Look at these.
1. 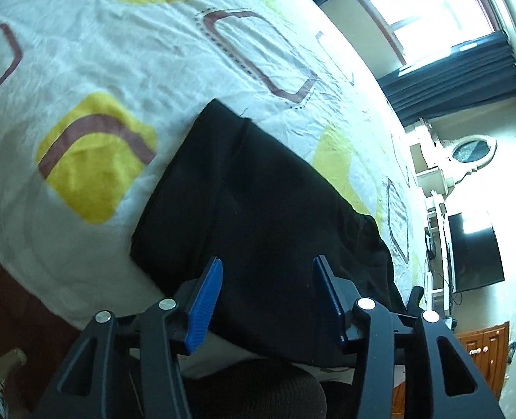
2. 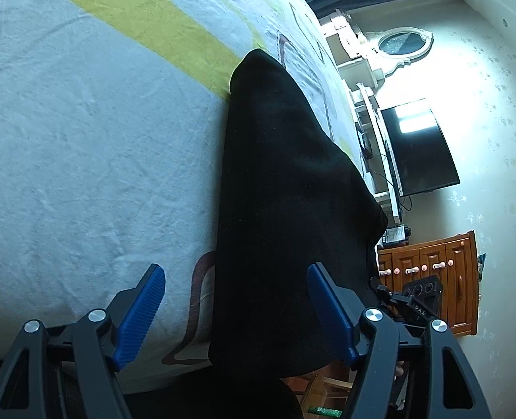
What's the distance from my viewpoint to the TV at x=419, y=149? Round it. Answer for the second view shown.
152 cm
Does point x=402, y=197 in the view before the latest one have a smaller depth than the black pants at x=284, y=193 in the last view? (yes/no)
no
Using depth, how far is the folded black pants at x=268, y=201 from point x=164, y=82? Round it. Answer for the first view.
14 cm
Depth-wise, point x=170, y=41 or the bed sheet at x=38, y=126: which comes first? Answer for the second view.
the bed sheet at x=38, y=126
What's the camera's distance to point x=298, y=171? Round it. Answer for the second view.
17 cm
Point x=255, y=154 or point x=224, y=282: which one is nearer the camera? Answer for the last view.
point x=224, y=282
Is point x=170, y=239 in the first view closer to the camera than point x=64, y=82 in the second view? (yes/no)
no
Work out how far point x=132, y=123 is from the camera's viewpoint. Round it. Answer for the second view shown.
11 cm
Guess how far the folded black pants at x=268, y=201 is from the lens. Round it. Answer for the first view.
18 cm
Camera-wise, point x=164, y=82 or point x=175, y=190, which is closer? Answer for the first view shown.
point x=175, y=190
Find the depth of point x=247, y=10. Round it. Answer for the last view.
29 cm
